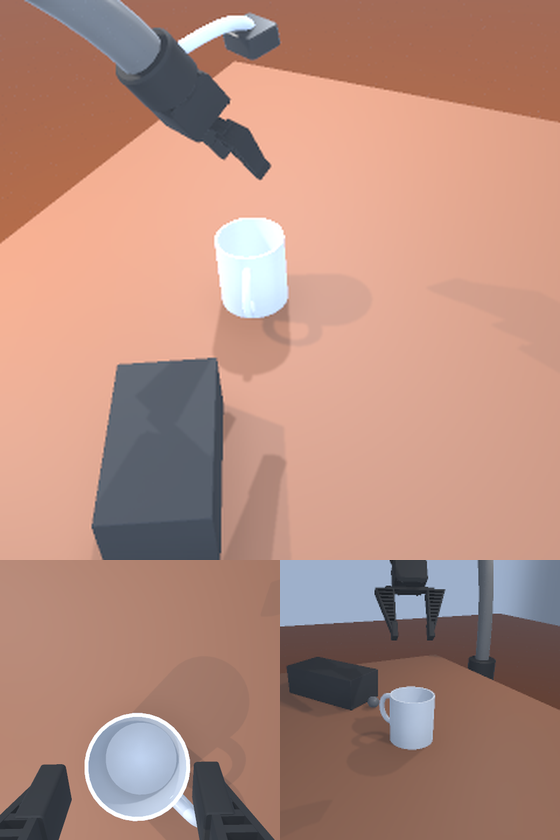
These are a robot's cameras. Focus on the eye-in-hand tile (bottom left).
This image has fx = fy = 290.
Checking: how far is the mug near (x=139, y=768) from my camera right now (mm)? approximately 310 mm
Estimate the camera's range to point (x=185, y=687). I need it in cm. approximately 32.3 cm
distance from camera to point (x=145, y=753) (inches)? approximately 12.3 in
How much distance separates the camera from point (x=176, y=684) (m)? approximately 0.324 m
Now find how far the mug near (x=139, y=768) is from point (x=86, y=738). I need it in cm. approximately 6.6 cm
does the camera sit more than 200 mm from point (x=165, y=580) yes
